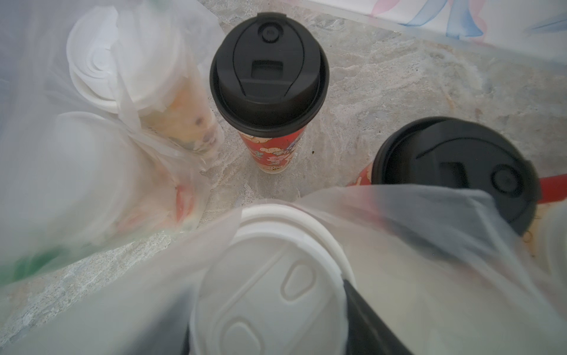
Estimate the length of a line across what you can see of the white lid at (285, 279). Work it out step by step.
Actual span: about 6.1 cm
Opposite edges: (203, 279), (342, 279)
Span in the image = 342 - 203 = 139 px
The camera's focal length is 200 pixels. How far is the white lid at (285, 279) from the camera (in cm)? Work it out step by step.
Distance = focal length * actual span / span in the image = 200 * 6.1 / 139 = 8.8 cm
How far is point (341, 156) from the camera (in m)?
0.313
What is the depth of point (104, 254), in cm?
29.4
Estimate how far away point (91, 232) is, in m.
0.136
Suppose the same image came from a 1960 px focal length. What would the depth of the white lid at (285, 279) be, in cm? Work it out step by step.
Distance = focal length * actual span / span in the image = 1960 * 6.1 / 139 = 86.0 cm
